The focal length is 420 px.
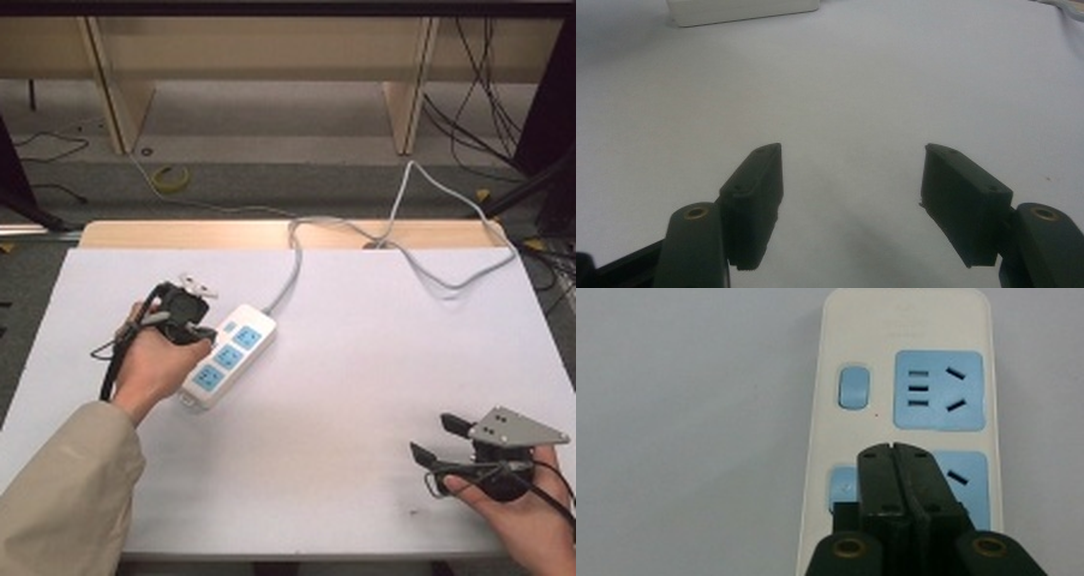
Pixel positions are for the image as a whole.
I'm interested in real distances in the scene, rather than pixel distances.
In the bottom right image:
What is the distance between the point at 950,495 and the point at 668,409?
162 mm

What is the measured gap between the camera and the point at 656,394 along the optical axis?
0.213 meters

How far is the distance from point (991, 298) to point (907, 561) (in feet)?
0.574

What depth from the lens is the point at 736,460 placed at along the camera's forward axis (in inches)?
7.67

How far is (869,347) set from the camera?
0.173 m

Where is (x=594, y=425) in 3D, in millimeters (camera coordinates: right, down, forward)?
(-113, -3, 211)

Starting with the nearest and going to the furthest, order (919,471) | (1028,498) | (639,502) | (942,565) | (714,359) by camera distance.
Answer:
(942,565)
(919,471)
(1028,498)
(639,502)
(714,359)

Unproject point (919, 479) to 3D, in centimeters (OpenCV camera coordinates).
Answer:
(2.0, 1.1, 9.3)

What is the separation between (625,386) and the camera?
21.7 centimetres

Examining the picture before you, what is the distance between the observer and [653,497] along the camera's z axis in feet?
0.633

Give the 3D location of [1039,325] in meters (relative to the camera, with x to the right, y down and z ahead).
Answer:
(0.103, -0.052, 0.203)

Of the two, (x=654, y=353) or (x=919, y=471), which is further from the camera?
(x=654, y=353)

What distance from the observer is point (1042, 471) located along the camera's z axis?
176 mm

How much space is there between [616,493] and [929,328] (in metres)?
0.156

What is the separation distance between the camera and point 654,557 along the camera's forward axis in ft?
0.598

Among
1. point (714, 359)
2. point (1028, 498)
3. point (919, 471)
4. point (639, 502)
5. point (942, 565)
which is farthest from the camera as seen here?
point (714, 359)

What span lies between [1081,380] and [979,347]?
0.203 feet

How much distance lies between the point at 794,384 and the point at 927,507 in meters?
0.134

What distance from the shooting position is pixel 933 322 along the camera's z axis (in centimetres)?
17.4

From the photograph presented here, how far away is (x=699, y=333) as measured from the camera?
0.224m

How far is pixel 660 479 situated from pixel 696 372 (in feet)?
0.182

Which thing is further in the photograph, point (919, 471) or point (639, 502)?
point (639, 502)
